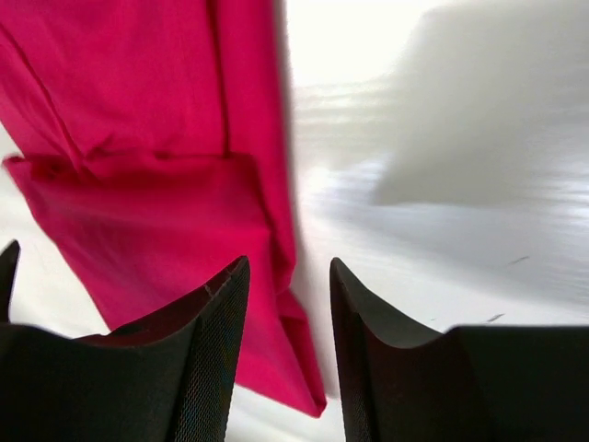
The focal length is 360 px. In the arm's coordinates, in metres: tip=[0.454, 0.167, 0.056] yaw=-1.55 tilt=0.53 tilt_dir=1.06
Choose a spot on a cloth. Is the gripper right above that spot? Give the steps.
Cloth: pixel (142, 105)
Where the gripper would land: (325, 218)
Offset right in the picture ≈ -0.098 m
Offset up in the picture ≈ 0.044 m
Picture right, in the arm's axes = (cos(yaw), sin(yaw)) = (cos(-1.55), sin(-1.55)) = (0.021, -1.000)
Picture up, in the arm's axes = (-sin(yaw), cos(yaw)) = (1.000, 0.021)
Move = offset right × picture right + offset up × picture up = -0.098 × (0.021, -1.000) + 0.044 × (1.000, 0.021) = (0.042, 0.099) m
Target = tip + move = (0.454, 0.167) + (0.042, 0.099) = (0.496, 0.266) m
Distance to move = √(0.042² + 0.099²) = 0.108 m
Lined up (within 0.02 m)? 0.108 ≥ 0.02, so no
